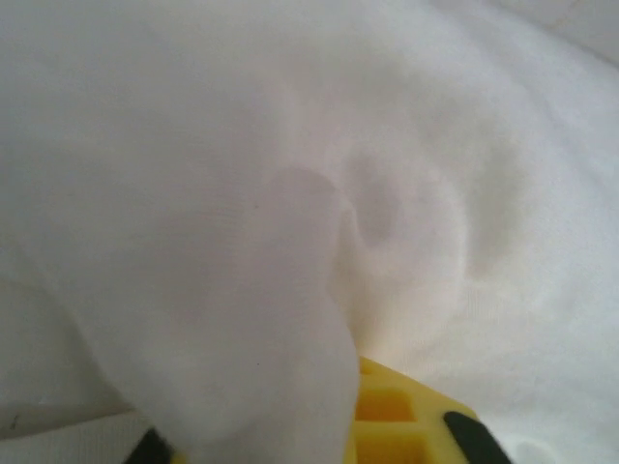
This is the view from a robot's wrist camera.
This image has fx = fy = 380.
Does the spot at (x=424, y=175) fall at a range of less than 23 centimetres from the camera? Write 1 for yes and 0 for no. 1
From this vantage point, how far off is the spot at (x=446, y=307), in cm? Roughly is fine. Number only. 10
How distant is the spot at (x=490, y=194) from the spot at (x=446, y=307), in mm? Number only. 33
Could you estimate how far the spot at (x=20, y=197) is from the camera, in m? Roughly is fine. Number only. 0.07
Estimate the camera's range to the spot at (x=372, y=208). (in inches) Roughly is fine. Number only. 4
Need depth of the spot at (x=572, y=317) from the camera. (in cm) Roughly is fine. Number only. 12
